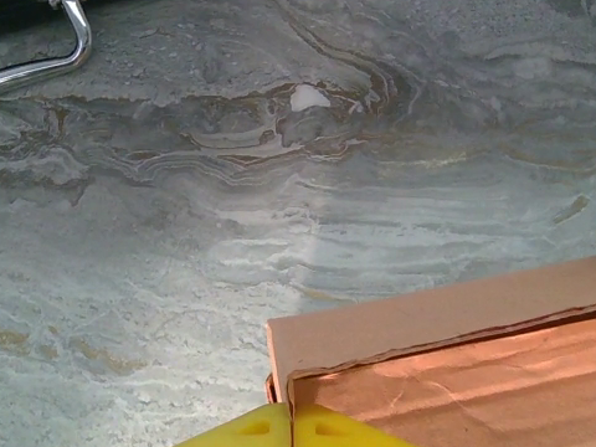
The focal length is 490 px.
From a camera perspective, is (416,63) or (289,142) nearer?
(289,142)

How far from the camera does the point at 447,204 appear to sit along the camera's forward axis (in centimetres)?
24.9

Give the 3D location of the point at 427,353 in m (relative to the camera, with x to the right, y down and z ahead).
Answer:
(0.029, 0.029, 0.109)

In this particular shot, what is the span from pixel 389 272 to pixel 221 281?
79mm

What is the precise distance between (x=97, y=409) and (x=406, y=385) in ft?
0.483

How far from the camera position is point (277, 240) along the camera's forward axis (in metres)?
0.236

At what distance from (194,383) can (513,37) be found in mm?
267

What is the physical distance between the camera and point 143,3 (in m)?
0.299

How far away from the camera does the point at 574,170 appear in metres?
0.261

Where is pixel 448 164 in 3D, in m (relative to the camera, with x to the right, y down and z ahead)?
(0.079, -0.031, 0.259)

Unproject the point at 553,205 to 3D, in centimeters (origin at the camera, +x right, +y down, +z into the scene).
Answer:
(13.0, -0.9, 25.2)

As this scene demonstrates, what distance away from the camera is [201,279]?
225 millimetres

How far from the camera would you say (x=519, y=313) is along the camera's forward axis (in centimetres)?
10.7

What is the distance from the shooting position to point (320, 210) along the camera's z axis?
0.244 meters

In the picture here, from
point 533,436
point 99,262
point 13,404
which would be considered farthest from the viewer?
point 99,262

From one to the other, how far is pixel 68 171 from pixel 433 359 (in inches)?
8.24

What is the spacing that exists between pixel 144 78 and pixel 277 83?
2.93 inches

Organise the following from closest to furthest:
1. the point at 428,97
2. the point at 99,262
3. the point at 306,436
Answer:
the point at 306,436, the point at 99,262, the point at 428,97

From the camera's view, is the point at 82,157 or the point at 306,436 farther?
the point at 82,157

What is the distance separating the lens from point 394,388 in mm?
108

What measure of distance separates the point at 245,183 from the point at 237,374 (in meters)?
0.095

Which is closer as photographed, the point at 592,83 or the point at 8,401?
the point at 8,401

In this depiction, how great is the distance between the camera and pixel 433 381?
11.0 centimetres
